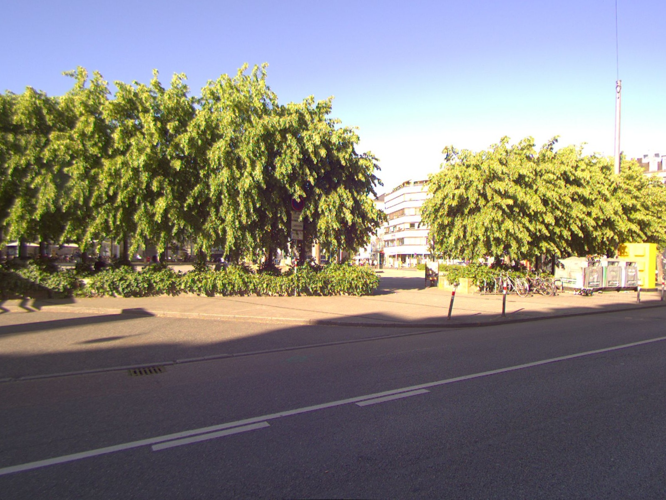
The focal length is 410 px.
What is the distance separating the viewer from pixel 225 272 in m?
15.0

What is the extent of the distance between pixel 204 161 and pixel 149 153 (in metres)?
1.76

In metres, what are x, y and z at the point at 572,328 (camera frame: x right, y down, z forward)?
(5.34, 1.69, 9.10)

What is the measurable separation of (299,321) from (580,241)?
19037mm

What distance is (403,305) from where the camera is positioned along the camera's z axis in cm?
1277

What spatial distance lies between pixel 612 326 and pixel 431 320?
4.06 m

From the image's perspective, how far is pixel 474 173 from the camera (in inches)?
695

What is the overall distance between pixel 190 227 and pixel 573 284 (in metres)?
17.0

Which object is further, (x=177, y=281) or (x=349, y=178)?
(x=349, y=178)

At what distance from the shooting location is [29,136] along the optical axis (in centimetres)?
1286

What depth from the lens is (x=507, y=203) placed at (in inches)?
731

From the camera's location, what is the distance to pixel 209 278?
14629mm

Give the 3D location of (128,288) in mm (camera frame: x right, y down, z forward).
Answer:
(-7024, 1272, 14115)

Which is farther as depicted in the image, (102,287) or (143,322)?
(102,287)

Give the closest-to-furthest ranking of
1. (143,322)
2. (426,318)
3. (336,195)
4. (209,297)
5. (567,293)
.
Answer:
(143,322) → (426,318) → (209,297) → (336,195) → (567,293)

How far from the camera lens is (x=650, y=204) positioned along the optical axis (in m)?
22.8

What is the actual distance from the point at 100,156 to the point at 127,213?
190 centimetres

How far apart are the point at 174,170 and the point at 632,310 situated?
54.6ft

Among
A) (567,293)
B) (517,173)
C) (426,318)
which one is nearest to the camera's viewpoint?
(426,318)

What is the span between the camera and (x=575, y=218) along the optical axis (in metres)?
19.1

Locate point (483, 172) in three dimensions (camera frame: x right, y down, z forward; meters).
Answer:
(6.52, -3.22, 17.81)

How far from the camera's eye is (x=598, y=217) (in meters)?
20.6
